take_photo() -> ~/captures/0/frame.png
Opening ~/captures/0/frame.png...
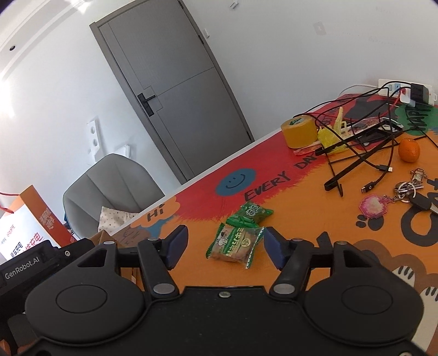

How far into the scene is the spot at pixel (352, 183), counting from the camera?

0.266 meters.

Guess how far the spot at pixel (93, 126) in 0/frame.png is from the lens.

1.479 meters.

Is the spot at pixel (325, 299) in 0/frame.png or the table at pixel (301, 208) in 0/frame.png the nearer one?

The spot at pixel (325, 299) in 0/frame.png.

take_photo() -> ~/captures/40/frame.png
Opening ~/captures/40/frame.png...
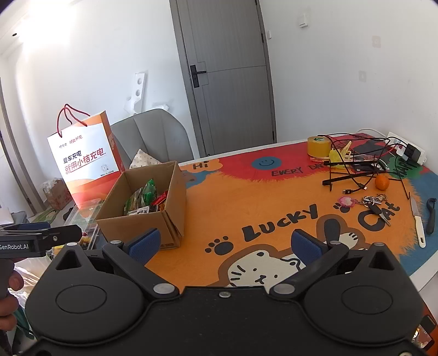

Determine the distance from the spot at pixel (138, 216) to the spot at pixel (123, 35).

2.001 meters.

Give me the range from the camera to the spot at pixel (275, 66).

1.650 meters.

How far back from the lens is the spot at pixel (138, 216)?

0.321 meters.

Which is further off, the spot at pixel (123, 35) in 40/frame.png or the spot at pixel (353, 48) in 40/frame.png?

The spot at pixel (123, 35) in 40/frame.png.

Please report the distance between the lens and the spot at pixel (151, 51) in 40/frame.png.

1.561 meters.

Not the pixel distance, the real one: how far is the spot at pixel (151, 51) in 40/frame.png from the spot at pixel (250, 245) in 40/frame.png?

1.940 meters.

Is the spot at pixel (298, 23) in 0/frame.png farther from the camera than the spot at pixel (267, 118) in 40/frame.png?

No.

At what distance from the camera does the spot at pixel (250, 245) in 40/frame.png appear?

0.353 meters.

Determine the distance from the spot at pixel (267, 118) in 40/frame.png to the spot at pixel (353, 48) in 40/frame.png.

1.428 meters.

